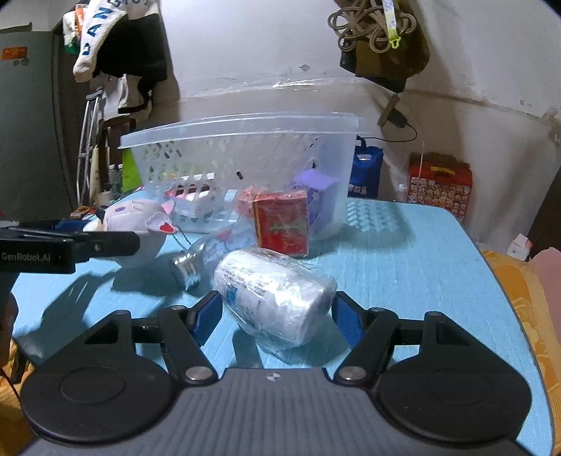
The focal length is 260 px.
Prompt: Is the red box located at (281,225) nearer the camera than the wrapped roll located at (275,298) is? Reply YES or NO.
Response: NO

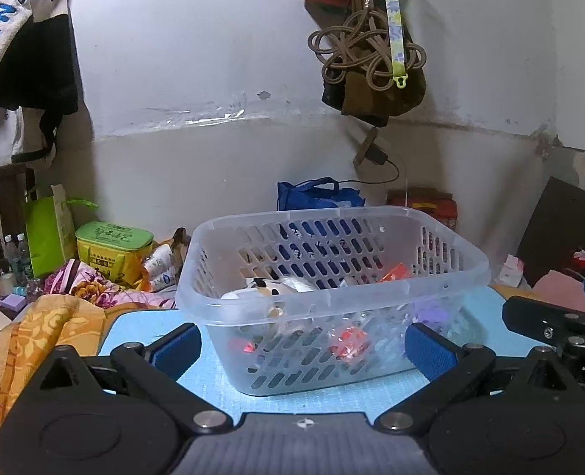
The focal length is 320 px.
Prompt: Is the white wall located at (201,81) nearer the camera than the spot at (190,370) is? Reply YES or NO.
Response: NO

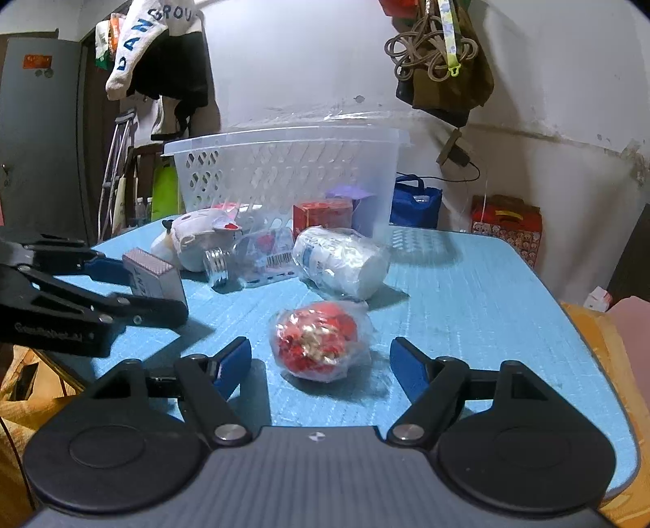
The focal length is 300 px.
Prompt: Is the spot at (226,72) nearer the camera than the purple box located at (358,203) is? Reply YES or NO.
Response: NO

